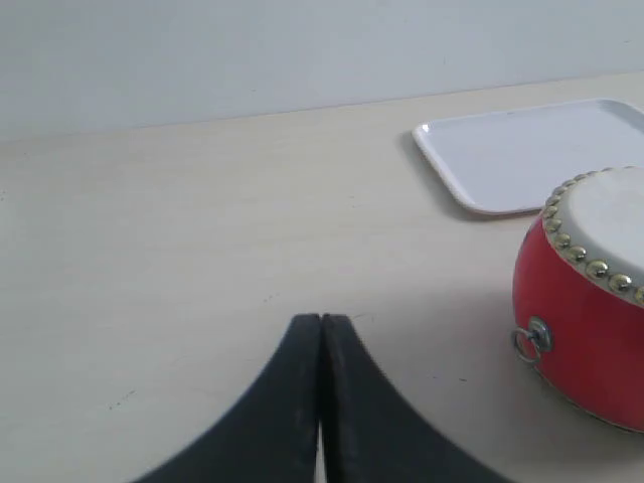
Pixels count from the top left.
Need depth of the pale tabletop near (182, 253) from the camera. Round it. Approx. 43 cm
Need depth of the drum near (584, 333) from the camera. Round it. Approx. 24 cm
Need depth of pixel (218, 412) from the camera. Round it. Approx. 30 cm
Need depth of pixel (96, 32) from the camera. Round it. Approx. 60 cm
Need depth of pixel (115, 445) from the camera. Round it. Approx. 29 cm
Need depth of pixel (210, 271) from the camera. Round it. Approx. 41 cm
